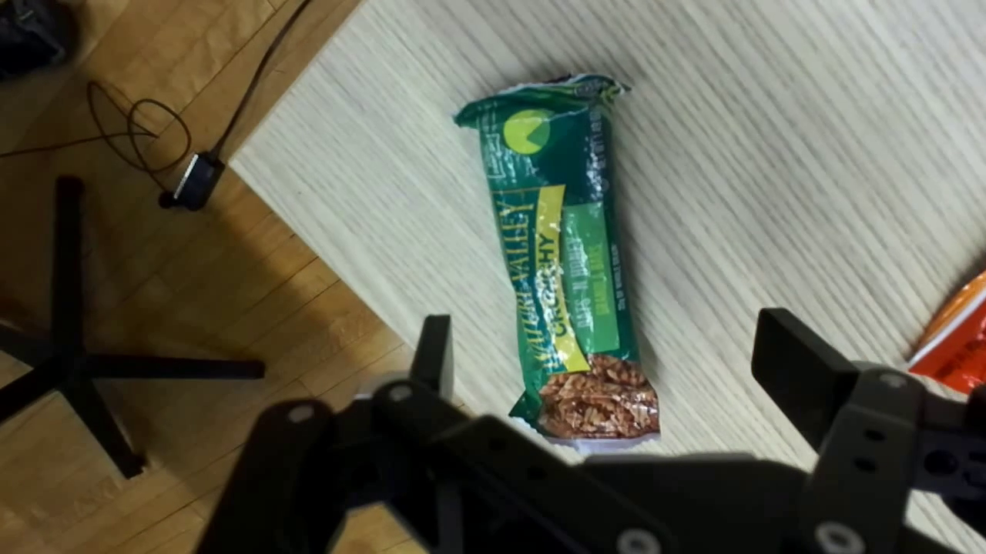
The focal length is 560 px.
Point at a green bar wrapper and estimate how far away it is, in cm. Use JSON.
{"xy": [539, 121], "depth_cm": 17.4}
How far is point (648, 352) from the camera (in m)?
0.216
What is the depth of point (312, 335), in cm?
117.1
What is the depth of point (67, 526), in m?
1.583
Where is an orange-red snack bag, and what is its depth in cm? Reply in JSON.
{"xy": [950, 358], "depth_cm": 19.2}
